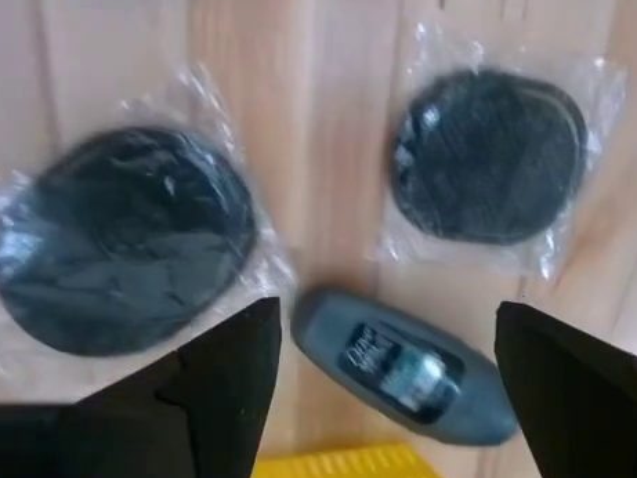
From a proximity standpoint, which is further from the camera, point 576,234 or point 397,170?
point 576,234

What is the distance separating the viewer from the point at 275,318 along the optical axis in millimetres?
101

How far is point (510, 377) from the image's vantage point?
0.308ft

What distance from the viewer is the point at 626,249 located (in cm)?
23.0

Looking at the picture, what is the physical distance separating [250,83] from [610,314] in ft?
0.748

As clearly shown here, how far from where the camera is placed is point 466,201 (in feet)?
0.643

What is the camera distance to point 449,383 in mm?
185

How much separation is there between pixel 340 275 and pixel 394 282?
2.7 centimetres

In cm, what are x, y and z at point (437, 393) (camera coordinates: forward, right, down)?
(18.6, 5.0, 6.5)

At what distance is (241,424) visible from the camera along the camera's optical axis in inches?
3.14

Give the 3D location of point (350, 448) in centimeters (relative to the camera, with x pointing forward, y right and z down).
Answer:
(23.6, 1.7, 11.1)

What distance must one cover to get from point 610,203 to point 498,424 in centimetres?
12.4

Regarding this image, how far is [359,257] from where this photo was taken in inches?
7.87

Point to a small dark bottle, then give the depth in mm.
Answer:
[404, 370], 185 mm

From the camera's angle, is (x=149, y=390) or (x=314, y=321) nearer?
(x=149, y=390)

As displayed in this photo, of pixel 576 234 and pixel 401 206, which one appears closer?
pixel 401 206

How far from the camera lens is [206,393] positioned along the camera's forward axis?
0.214 feet

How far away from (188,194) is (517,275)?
0.161 metres
